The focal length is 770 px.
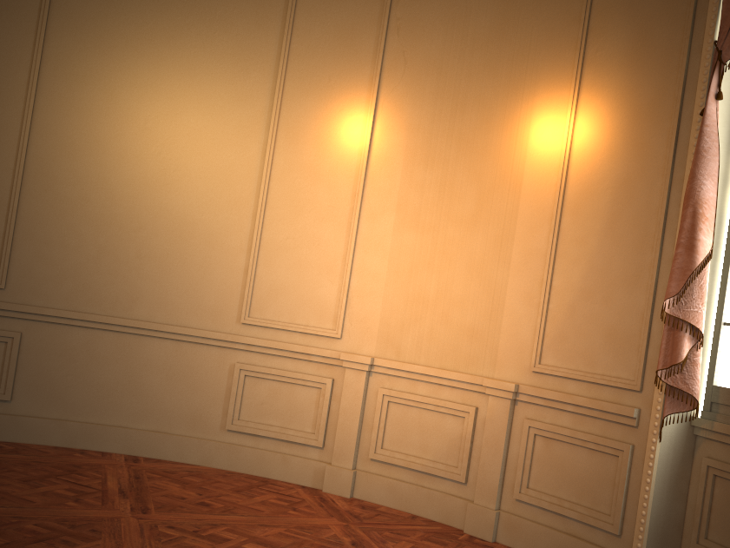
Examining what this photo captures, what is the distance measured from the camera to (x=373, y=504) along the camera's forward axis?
4686mm

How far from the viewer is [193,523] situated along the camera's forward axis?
384 cm

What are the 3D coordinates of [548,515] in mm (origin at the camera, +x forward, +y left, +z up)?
(4002, -976, -1289)

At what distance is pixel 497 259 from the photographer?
14.7ft

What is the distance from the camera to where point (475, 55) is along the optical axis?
476 cm

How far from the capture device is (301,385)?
504cm

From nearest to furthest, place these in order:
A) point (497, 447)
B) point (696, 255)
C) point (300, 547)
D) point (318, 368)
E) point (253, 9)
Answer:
1. point (696, 255)
2. point (300, 547)
3. point (497, 447)
4. point (318, 368)
5. point (253, 9)

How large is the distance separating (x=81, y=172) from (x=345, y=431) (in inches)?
95.9

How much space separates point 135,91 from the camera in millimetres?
5317

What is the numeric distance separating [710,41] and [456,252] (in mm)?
1799

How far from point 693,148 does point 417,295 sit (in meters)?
1.85

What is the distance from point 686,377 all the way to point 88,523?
2.86m

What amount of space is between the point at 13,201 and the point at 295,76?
198 cm

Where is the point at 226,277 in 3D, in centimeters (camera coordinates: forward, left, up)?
(523, 92, -3)

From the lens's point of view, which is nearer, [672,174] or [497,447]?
[672,174]

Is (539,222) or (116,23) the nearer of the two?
(539,222)

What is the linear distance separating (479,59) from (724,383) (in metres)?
2.41

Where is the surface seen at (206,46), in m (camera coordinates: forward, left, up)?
(5.34, 1.06, 1.52)

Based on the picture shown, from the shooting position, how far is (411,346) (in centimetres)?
475

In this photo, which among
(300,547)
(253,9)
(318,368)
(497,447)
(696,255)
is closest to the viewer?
(696,255)

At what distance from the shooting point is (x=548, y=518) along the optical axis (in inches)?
157

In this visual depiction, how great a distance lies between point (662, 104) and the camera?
383 centimetres

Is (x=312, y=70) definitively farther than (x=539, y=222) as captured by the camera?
Yes
